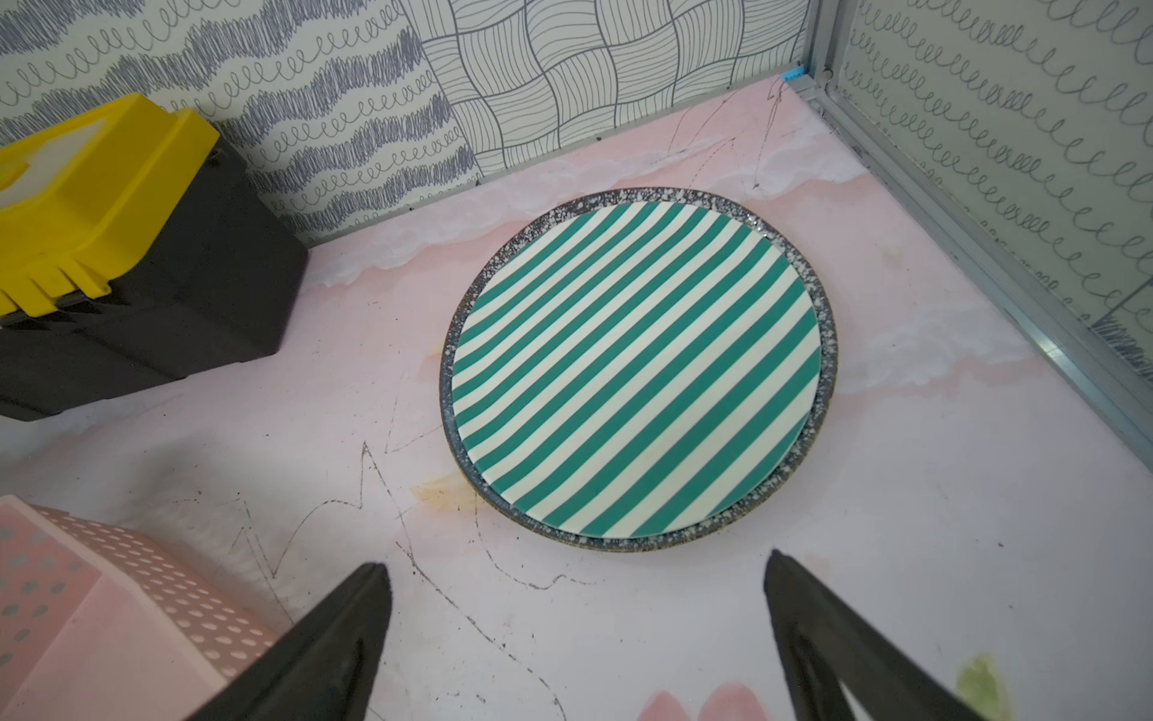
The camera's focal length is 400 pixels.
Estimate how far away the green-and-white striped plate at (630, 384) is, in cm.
27.1
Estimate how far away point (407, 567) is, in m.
0.27
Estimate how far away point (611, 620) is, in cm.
22.1
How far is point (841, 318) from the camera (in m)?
0.27
